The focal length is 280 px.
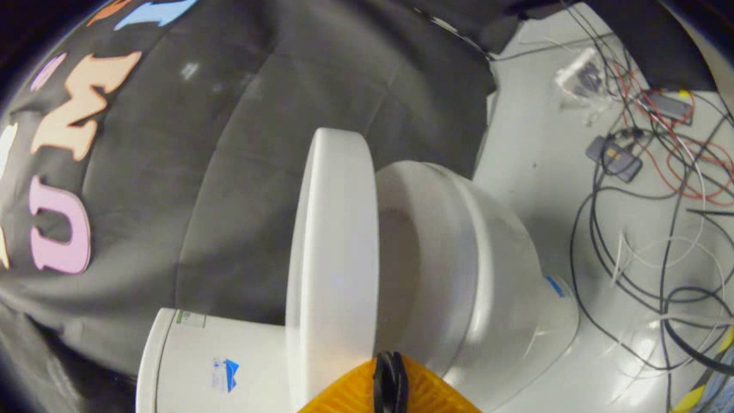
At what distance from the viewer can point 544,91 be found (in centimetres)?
59.6

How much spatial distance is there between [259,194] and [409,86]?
0.50 meters

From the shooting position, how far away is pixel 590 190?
0.42m

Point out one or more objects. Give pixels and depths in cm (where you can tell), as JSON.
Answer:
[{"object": "tank", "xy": [213, 378], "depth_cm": 32.4}, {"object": "bowl", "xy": [472, 274]}, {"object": "black cloth wall", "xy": [282, 85], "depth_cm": 61.9}]

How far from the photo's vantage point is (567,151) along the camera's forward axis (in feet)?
1.63

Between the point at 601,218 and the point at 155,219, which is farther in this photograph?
the point at 155,219

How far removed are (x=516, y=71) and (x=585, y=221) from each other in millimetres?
622

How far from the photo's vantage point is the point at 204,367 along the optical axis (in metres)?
0.34

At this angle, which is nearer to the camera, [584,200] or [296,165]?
[584,200]

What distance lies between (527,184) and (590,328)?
15.41 inches

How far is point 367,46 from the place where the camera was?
0.65m

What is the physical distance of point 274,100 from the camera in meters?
0.62

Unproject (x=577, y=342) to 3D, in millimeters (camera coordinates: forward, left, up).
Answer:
(323, -356, -247)

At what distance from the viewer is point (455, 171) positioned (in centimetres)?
76.9

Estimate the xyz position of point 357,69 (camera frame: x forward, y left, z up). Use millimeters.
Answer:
(660, 34, 417)

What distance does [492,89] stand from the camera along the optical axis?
77.1 centimetres

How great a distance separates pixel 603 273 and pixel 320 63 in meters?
0.81
